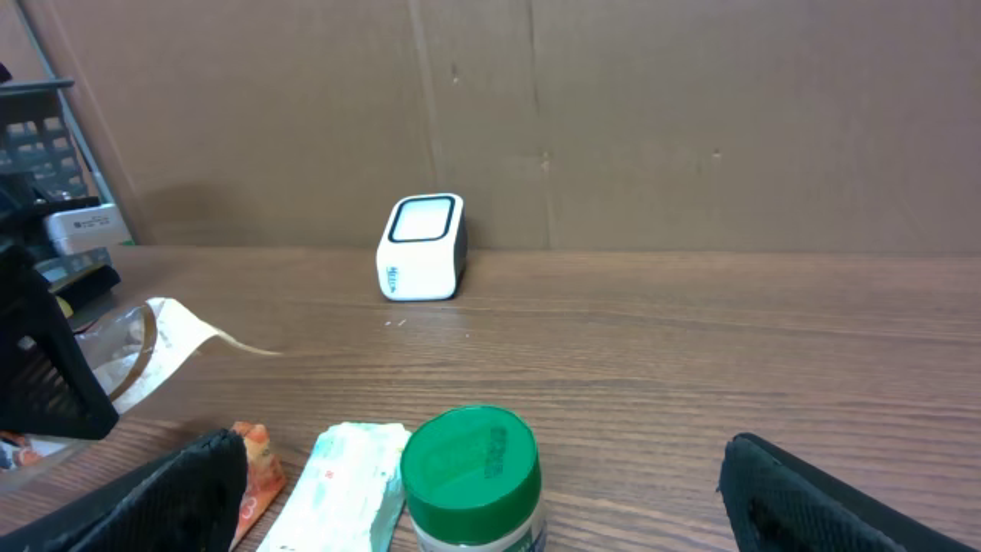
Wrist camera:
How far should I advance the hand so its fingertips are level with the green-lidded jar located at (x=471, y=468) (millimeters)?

98

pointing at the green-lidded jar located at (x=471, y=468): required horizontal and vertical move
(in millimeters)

left 7; down 104

